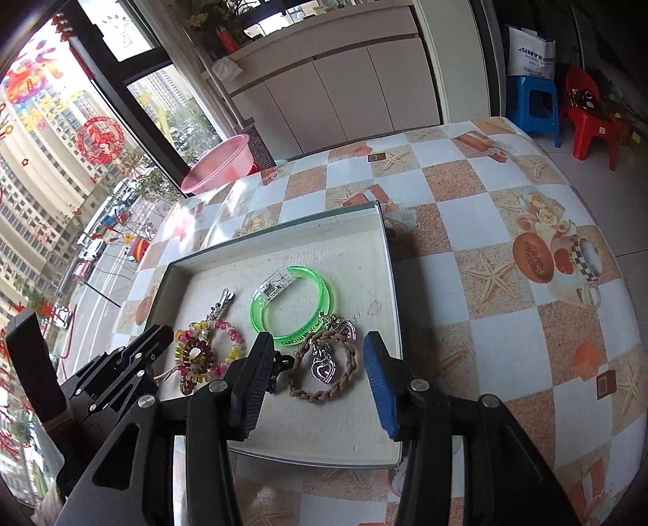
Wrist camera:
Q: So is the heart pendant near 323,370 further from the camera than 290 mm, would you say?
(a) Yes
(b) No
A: (b) No
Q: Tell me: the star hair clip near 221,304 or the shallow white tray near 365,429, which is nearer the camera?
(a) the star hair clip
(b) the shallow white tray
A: (b) the shallow white tray
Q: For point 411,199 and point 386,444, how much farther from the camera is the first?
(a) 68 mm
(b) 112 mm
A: (b) 112 mm
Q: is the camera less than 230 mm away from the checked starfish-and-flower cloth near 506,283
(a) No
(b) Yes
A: (b) Yes
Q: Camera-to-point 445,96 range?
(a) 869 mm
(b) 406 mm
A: (a) 869 mm
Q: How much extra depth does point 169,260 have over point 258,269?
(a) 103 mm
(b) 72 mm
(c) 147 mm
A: (a) 103 mm
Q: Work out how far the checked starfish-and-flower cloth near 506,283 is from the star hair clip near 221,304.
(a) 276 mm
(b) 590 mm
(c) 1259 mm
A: (a) 276 mm
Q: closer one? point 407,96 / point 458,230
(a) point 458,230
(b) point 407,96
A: (a) point 458,230
